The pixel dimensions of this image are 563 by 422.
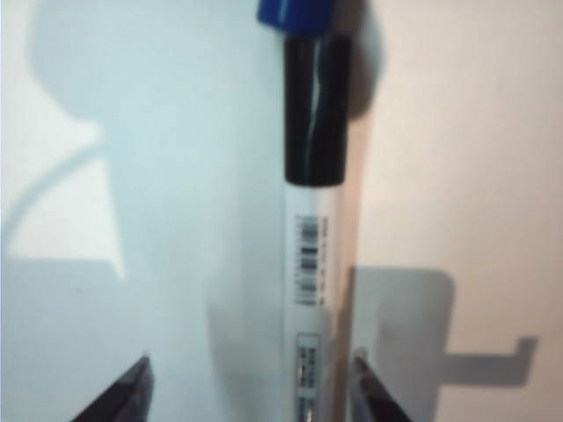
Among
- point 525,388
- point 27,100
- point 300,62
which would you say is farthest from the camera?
point 525,388

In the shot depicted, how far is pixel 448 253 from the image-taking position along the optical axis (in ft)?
0.365

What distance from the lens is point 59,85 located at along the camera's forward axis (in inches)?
4.01

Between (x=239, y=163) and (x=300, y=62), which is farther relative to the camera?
(x=239, y=163)

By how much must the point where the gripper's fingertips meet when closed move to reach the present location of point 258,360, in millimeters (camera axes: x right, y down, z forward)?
(-1, 10, 35)

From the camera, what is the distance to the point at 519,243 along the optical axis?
0.109m

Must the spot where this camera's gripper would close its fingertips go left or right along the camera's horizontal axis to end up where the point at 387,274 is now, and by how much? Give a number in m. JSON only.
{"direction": "right", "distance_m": 0.038}

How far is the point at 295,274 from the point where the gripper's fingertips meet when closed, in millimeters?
26

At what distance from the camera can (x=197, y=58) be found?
97mm

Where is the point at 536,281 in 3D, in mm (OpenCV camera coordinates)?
(69, 20, 112)

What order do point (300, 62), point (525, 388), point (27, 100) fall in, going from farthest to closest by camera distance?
point (525, 388) → point (27, 100) → point (300, 62)

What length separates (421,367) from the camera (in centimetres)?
12.6

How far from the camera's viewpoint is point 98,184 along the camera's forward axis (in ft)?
0.365

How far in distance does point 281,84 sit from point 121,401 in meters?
0.078

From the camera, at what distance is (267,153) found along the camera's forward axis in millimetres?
104

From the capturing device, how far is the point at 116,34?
9.6 cm

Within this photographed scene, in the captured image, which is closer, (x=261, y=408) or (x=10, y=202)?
(x=10, y=202)

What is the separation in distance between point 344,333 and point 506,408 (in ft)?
0.194

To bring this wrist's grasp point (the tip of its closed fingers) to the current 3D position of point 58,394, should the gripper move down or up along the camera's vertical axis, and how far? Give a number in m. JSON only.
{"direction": "down", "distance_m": 0.027}

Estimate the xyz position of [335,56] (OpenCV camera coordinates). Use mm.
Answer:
(10, -33, 84)

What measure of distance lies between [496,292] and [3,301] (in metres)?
0.152

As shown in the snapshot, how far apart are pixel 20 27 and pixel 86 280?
0.071 m

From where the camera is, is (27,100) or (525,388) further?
(525,388)

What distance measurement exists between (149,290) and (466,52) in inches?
4.24

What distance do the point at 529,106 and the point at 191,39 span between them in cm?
8.2

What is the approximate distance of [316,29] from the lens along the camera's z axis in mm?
80

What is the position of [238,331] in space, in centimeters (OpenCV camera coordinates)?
(-1.6, 3.8, 12.6)
